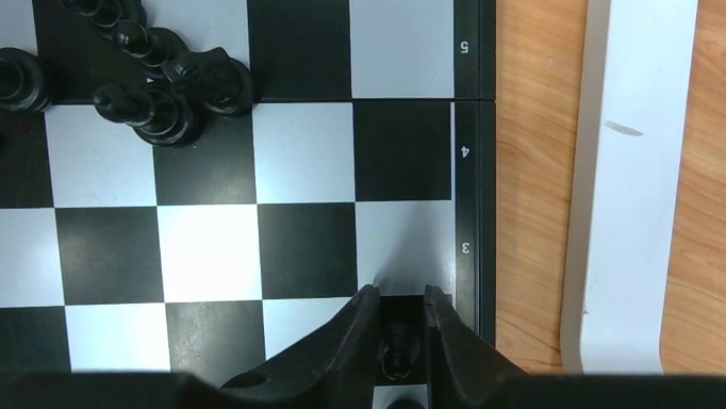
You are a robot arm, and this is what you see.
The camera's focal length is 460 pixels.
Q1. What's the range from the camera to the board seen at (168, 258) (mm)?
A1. The depth is 148 mm.

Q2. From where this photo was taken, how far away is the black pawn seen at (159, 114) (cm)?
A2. Estimated at 13.0 cm.

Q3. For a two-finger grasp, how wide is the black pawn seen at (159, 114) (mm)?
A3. Best guess: 15 mm.

